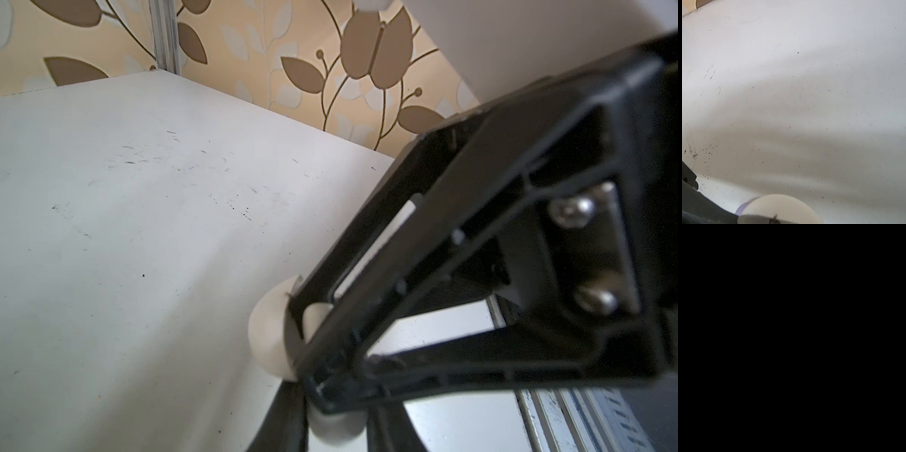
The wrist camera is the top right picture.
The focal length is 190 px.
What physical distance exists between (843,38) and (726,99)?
21.3cm

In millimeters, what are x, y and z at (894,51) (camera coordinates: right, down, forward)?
(114, -67, 269)

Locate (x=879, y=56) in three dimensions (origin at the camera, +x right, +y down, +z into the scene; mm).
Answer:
(99, -64, 273)

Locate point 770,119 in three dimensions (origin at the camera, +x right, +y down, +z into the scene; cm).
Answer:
(-3.8, 1.1, 28.7)

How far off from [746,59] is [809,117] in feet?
0.610

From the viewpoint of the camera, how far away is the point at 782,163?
0.250 m

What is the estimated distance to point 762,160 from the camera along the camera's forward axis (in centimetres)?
26.0

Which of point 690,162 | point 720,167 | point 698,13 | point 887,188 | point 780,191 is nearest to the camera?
point 887,188

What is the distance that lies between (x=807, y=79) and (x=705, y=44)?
32.3 centimetres

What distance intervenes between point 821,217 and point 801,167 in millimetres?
55

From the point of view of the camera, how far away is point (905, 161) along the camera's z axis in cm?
21.2

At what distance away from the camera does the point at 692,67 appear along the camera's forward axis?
1.437 feet

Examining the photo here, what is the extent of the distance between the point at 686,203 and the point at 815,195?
15.7 centimetres

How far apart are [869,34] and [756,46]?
19.0 cm

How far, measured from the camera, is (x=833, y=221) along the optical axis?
20.5 cm

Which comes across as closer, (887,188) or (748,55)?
(887,188)

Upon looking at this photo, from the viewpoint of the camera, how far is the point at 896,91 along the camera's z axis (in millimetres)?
246

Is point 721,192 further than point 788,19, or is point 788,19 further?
point 788,19

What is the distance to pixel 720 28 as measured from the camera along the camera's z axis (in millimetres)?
458

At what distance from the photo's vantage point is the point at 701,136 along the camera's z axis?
323mm

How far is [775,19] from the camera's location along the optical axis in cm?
38.6

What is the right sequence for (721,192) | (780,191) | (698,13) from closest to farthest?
1. (780,191)
2. (721,192)
3. (698,13)

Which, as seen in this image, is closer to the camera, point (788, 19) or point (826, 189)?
point (826, 189)
